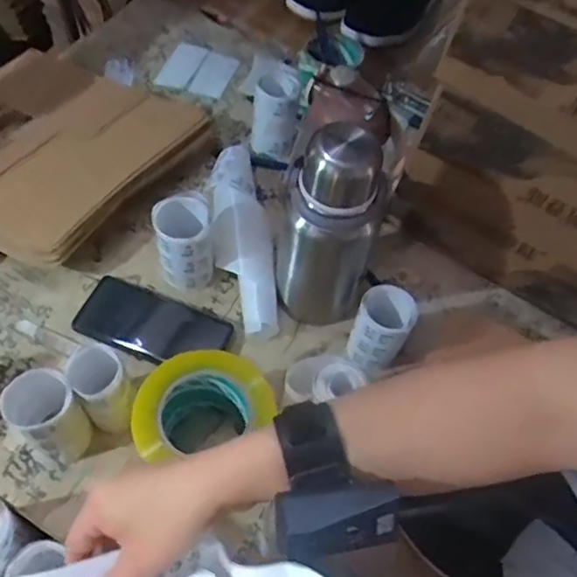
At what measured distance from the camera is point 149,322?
67.7cm

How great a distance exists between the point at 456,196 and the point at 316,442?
1.459 ft

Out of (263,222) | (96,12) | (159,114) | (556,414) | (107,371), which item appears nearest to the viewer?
(556,414)

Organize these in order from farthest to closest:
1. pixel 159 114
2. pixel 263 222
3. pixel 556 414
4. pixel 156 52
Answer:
pixel 156 52 → pixel 159 114 → pixel 263 222 → pixel 556 414

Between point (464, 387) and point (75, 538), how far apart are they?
261 mm

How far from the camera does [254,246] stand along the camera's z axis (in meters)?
0.72

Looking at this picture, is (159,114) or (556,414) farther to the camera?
(159,114)

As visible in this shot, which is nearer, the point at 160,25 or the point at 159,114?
the point at 159,114

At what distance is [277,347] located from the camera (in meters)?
0.68

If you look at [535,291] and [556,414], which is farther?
[535,291]

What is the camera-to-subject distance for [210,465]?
36.0 centimetres

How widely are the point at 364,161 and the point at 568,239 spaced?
0.966ft

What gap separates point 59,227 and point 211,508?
0.51 m

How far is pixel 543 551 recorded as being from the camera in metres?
0.53

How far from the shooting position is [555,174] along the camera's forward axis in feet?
2.00

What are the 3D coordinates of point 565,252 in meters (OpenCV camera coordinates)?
(0.315, -0.041, 0.685)

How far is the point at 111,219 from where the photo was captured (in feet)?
2.45

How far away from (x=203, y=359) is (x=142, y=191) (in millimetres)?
313

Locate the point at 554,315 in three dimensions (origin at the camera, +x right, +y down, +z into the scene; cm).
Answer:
(33.9, 3.4, 76.7)

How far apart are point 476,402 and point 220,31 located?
2.910ft

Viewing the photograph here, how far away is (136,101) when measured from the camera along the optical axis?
819mm

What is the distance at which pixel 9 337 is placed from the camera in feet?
2.19

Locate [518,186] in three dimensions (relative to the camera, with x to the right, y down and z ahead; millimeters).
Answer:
(249, -110, 650)
